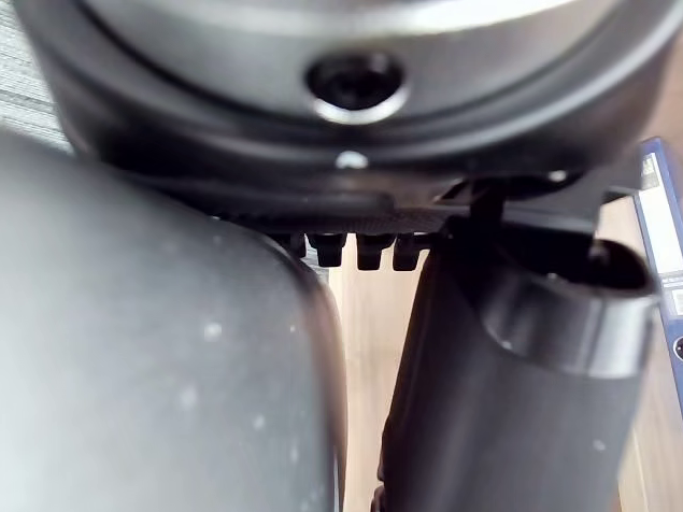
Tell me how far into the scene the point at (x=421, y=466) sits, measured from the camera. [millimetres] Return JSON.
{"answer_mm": 55}

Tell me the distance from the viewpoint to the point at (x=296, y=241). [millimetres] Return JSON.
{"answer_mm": 116}

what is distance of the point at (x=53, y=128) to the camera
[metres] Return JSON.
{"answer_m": 0.459}

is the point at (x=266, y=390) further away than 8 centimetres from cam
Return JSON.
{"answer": false}

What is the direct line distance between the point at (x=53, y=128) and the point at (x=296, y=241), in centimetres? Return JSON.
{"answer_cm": 53.6}

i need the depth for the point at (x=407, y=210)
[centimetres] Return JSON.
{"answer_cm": 6.4}

